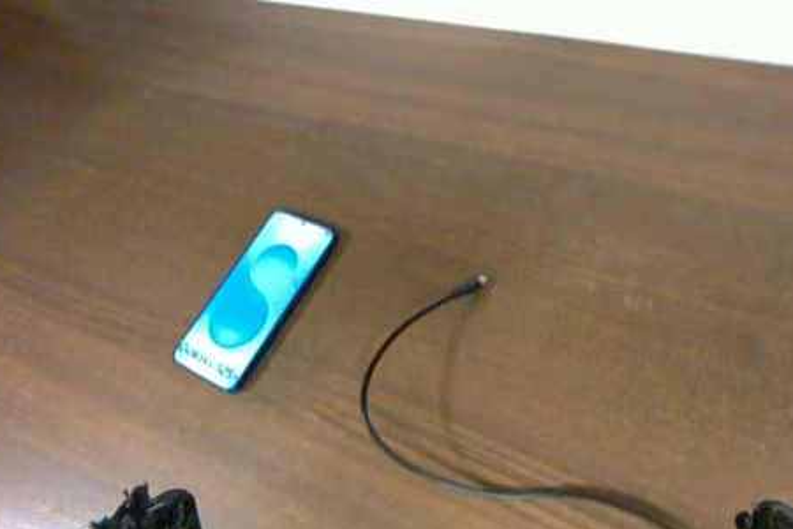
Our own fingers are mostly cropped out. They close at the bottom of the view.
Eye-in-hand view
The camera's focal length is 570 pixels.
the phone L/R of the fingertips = Left.
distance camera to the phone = 46.9 centimetres.
